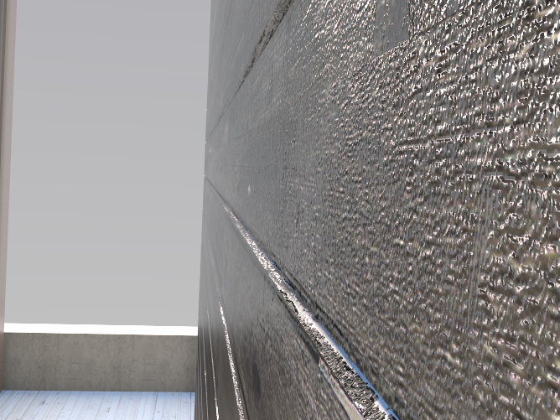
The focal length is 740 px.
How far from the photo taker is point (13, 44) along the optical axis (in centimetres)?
324

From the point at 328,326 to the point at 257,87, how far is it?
0.27 metres

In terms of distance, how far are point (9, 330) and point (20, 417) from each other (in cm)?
49

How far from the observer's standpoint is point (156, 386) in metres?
3.45

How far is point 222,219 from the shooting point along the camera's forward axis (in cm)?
97

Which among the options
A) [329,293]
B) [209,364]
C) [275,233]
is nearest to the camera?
[329,293]

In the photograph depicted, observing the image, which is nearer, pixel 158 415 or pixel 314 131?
pixel 314 131

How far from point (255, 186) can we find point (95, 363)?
3.13m

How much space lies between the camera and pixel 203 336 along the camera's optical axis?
1.87 m

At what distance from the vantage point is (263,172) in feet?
1.40

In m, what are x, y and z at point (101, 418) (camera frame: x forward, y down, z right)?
(3.07, 0.85, -0.73)

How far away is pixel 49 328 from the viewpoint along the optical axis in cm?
347

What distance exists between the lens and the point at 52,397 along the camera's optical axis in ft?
10.8

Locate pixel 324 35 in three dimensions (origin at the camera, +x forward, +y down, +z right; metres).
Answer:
(0.24, -0.06, 0.01)

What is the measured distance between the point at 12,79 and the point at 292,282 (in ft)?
10.5

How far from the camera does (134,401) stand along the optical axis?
10.9 ft

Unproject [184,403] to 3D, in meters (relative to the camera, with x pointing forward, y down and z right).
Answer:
(3.31, 0.85, -0.42)

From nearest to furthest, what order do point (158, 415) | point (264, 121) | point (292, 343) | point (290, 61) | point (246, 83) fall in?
point (292, 343) < point (290, 61) < point (264, 121) < point (246, 83) < point (158, 415)

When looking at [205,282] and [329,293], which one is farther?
[205,282]

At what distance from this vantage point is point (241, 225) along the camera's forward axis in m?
0.65

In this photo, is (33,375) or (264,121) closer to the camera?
(264,121)

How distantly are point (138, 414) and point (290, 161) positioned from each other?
302 centimetres

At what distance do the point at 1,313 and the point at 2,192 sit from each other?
0.54 meters
